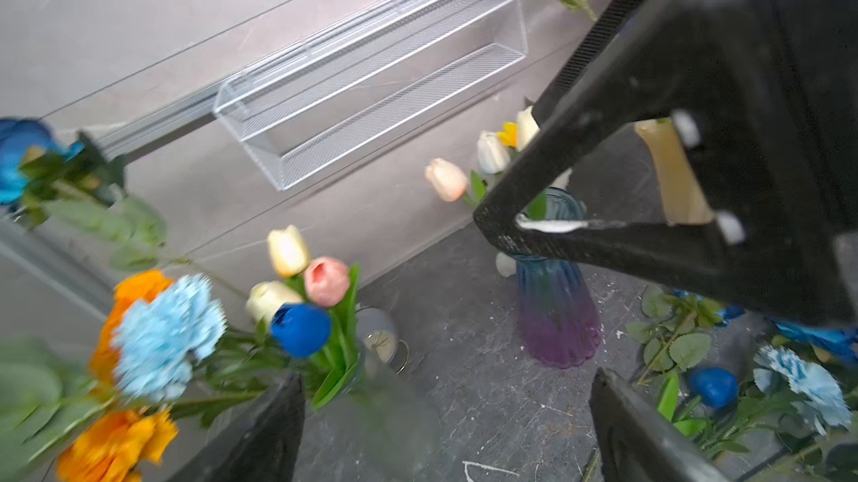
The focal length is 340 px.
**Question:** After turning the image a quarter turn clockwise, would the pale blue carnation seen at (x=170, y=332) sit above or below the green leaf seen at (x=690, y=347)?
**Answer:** above

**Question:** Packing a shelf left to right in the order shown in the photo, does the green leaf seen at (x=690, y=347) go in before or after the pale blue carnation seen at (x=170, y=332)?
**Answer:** after

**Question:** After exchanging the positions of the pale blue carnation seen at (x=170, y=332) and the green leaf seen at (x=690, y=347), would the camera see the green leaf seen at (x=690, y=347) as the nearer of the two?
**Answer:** yes

